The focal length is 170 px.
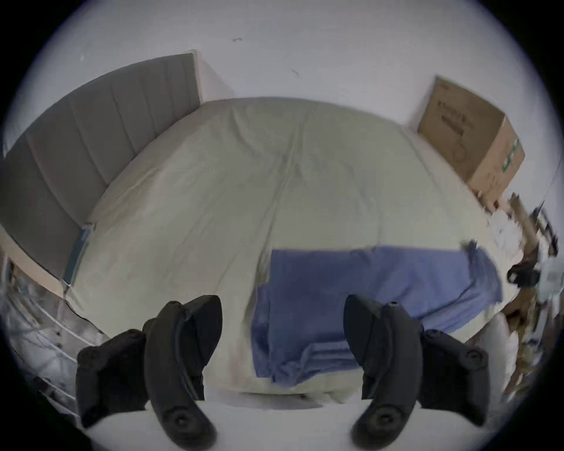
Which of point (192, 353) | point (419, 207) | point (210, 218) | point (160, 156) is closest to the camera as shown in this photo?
point (192, 353)

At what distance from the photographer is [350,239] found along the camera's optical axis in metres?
0.258

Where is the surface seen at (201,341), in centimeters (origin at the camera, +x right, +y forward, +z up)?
(-4.3, 6.8, -6.1)

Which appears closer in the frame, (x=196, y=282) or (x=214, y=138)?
(x=196, y=282)

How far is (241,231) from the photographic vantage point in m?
0.253

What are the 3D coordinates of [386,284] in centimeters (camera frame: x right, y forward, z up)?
(15.6, 21.1, -8.7)

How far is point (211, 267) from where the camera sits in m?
0.215

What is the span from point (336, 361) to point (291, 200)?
0.261 m

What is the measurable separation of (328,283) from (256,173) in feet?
0.837

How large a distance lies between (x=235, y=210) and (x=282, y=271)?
0.133 m

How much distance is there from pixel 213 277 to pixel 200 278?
1.8 centimetres

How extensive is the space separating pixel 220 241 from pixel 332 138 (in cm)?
46.7

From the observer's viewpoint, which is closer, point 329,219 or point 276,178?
point 329,219

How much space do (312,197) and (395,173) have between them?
1.000ft

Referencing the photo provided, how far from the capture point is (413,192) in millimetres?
354

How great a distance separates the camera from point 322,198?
0.308 metres

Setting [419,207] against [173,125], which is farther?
[173,125]

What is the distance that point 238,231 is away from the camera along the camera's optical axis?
9.95 inches

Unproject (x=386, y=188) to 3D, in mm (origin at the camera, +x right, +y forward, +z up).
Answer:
(252, 348, 90)

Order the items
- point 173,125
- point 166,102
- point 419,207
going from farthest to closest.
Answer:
point 173,125 > point 166,102 > point 419,207

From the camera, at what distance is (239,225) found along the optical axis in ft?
0.850

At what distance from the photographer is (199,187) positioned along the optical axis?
0.310 meters

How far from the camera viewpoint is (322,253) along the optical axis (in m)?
0.238
